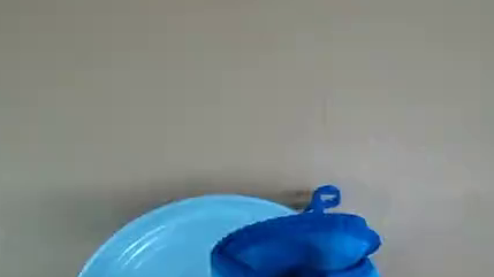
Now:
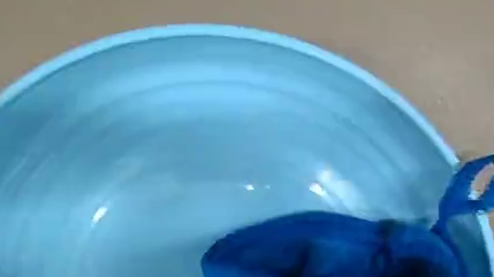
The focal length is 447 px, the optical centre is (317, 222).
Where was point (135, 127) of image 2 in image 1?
[182, 241]
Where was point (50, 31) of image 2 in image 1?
[137, 188]
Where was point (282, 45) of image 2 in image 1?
[263, 203]
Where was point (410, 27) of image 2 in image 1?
[336, 184]
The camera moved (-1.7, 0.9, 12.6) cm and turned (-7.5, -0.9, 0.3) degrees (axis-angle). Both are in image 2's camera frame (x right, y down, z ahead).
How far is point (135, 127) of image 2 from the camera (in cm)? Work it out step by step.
In image 1: (182, 241)
Lens distortion: small
Corrected for the turn = (182, 241) rotated by (7.5, 0.9, -0.3) degrees = (189, 183)
Disparity in y = 183 - 127 = 56 px
Pixels from centre = 183 - 222 = -39 px
Depth = (focal length × move down - pixels from centre × move ahead) / disparity = (447 × 0.9 - (-39) × 12.6) / 56 = (402.3 - (-491.4)) / 56 = 893.7 / 56 = 16.0 cm
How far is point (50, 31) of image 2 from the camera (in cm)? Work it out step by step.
In image 1: (137, 188)
Lens distortion: small
Corrected for the turn = (137, 188) rotated by (7.5, 0.9, -0.3) degrees = (142, 130)
Disparity in y = 130 - 31 = 99 px
Pixels from centre = 130 - 222 = -92 px
Depth = (focal length × move down - pixels from centre × move ahead) / disparity = (447 × 0.9 - (-92) × 12.6) / 99 = (402.3 - (-1159.2)) / 99 = 1561.5 / 99 = 15.8 cm
